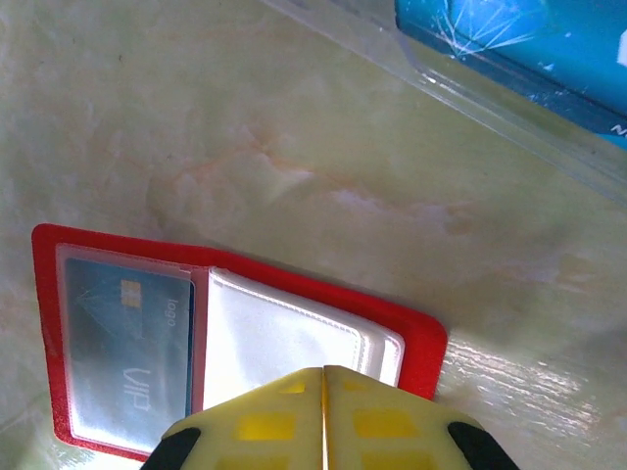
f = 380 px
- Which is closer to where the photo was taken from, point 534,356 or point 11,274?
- point 534,356
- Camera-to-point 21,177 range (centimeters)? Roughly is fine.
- 19 centimeters
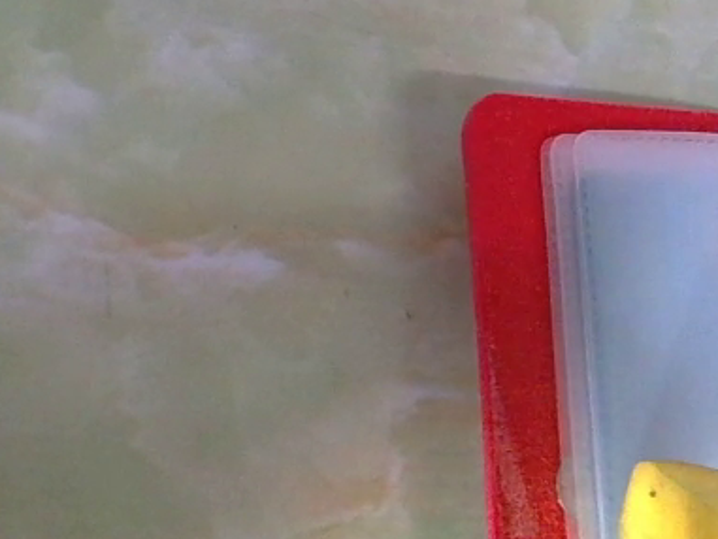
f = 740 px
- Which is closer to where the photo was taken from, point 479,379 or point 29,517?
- point 29,517
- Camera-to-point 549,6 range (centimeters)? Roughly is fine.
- 13 centimeters
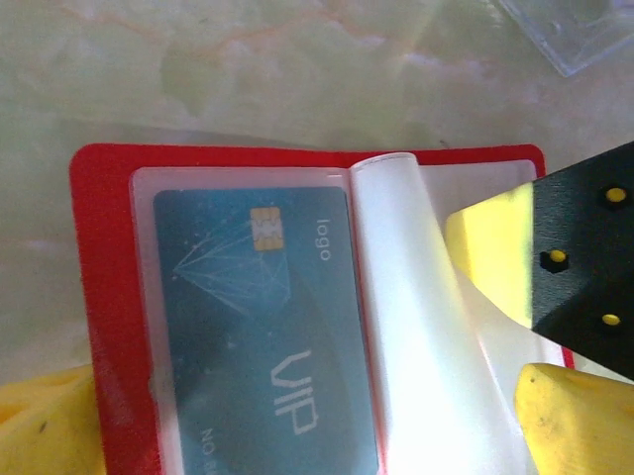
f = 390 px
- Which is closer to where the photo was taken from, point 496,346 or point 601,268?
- point 601,268
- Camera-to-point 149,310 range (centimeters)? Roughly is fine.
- 9 centimeters
